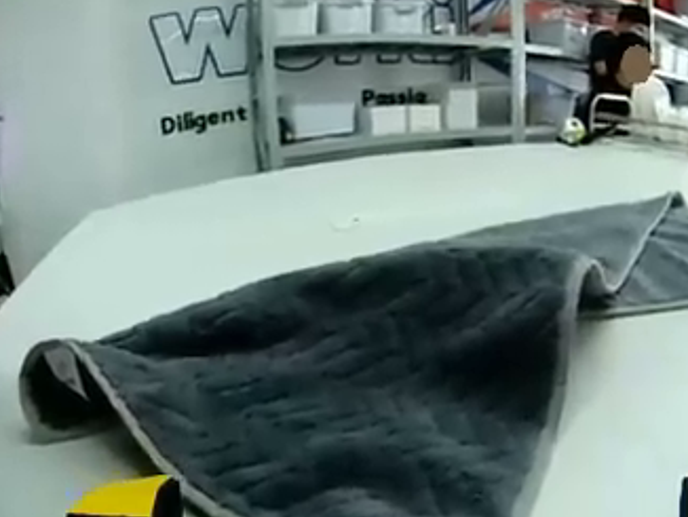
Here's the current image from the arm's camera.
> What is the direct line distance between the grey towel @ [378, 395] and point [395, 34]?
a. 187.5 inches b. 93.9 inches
b
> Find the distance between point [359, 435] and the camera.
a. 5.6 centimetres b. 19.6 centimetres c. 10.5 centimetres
b
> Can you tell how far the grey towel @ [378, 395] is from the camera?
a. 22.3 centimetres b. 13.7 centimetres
a
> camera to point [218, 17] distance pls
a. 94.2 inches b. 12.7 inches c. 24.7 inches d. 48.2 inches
a
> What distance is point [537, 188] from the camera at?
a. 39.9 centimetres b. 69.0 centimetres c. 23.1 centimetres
b
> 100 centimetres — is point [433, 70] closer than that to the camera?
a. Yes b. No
b
